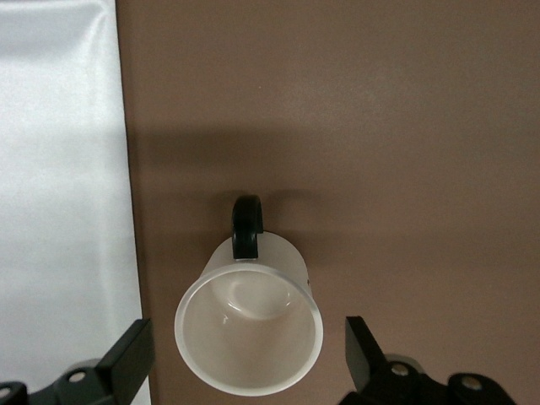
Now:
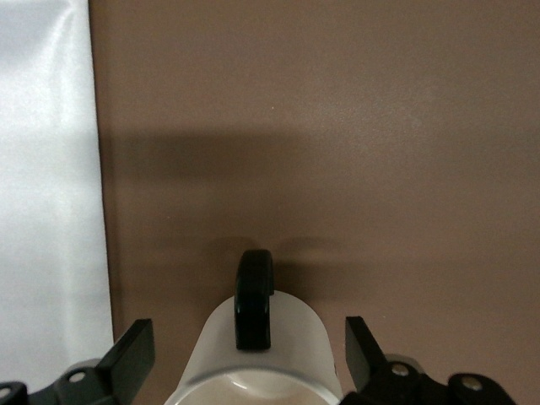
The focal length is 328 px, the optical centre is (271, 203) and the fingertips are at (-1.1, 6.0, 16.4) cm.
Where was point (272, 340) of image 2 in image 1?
[260, 255]
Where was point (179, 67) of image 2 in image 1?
[187, 60]
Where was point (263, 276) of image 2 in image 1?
[252, 210]
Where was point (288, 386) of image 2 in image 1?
[276, 308]
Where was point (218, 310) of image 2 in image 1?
[220, 248]
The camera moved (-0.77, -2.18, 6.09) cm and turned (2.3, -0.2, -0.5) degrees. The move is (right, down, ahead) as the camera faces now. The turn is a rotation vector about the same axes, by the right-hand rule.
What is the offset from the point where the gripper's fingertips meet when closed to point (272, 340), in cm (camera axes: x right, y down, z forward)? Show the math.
Match in image 1: (260, 255)
Lens distortion: small
Corrected for the turn = (260, 255) rotated by (-2.3, 0.2, 0.5) degrees = (261, 268)
Parallax in y = 268 - 340 = -72 px
Pixels from centre = 268 - 203 = 65 px
Depth = (focal length · move down - pixels from centre · move ahead) / parallax = (328 · (-2.18) - 65 · 6.09) / (-72) = (-715.04 - 395.85) / (-72) = -1110.89 / (-72) = 15.4 cm
Right of the camera = (x - centre x) · depth / focal length = (272 - 271) · 15.4 / 328 = 0.0 cm
Down from the camera = (y - centre y) · depth / focal length = (340 - 203) · 15.4 / 328 = 6.4 cm
From the fingertips = (right, down, depth) - fingertips = (0.0, 6.4, 15.4) - (-1.1, 6.0, 16.4) = (1.1, 0.4, -1.0) cm
Would the fingertips close on that exact spot? yes
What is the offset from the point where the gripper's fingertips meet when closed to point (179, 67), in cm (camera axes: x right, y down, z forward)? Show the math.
Match in image 1: (187, 60)
Lens distortion: small
Corrected for the turn = (187, 60) rotated by (-2.3, 0.2, 0.5) degrees = (191, 75)
Parallax in x = 191 - 179 = 12 px
Pixels from centre = 191 - 271 = -80 px
Depth = (focal length · move right - pixels from centre · move ahead) / parallax = (328 · (-0.77) - (-80) · 6.09) / 12 = (-252.56 - (-487.2)) / 12 = 234.64 / 12 = 19.6 cm
Right of the camera ≈ -5.6 cm
Down from the camera ≈ -8.2 cm
From the fingertips = (right, down, depth) - fingertips = (-5.6, -8.2, 19.6) - (-1.1, 6.0, 16.4) = (-4.5, -14.2, 3.2) cm
Would the fingertips close on that exact spot? no
